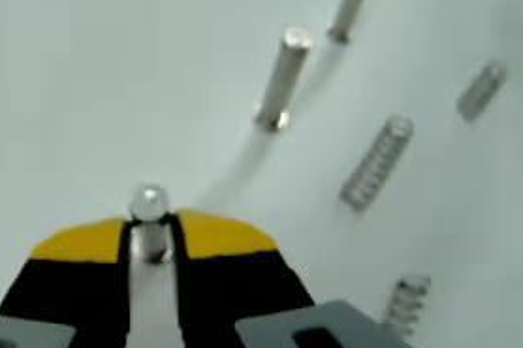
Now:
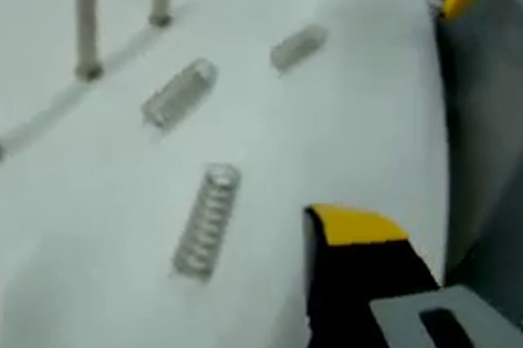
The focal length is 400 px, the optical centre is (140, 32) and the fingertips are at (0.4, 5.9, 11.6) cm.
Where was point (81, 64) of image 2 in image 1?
[265, 113]
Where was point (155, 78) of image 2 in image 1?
[339, 127]
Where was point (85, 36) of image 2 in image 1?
[278, 92]
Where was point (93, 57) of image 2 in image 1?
[280, 109]
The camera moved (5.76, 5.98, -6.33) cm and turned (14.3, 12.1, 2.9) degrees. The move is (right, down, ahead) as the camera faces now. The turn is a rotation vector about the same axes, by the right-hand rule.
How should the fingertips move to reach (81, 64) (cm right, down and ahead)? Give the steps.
In image 1: (265, 113)
Lens distortion: small
With the camera's turn undone = (265, 113) rotated by (-14.3, -12.1, -2.9) degrees = (190, 214)
Parallax in y = 214 - 64 = 150 px
Pixels from centre = 214 - 32 = 182 px
Depth = (focal length * move down - pixels from centre * move ahead) / parallax = (400 * 5.98 - 182 * (-6.33)) / 150 = (2392 - (-1152.06)) / 150 = 3544.06 / 150 = 23.6 cm
Right of the camera = (x - centre x) * depth / focal length = (81 - 140) * 23.6 / 400 = -3.5 cm
Down from the camera = (y - centre y) * depth / focal length = (64 - 32) * 23.6 / 400 = 1.9 cm
Offset = (right, down, depth) - fingertips = (-3.5, 1.9, 23.6) - (0.4, 5.9, 11.6) = (-3.9, -4.0, 12.0) cm
Between the fingers? no
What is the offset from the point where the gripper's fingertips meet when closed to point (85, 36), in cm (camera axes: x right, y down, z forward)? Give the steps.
In image 1: (278, 92)
Lens distortion: small
With the camera's turn undone = (278, 92) rotated by (-14.3, -12.1, -2.9) degrees = (200, 189)
Parallax in y = 189 - 36 = 153 px
Pixels from centre = 189 - 32 = 157 px
Depth = (focal length * move down - pixels from centre * move ahead) / parallax = (400 * 5.98 - 157 * (-6.33)) / 153 = (2392 - (-993.81)) / 153 = 3385.81 / 153 = 22.1 cm
Right of the camera = (x - centre x) * depth / focal length = (85 - 140) * 22.1 / 400 = -3.0 cm
Down from the camera = (y - centre y) * depth / focal length = (36 - 32) * 22.1 / 400 = 0.2 cm
Offset = (right, down, depth) - fingertips = (-3.0, 0.2, 22.1) - (0.4, 5.9, 11.6) = (-3.4, -5.7, 10.5) cm
Between the fingers? no
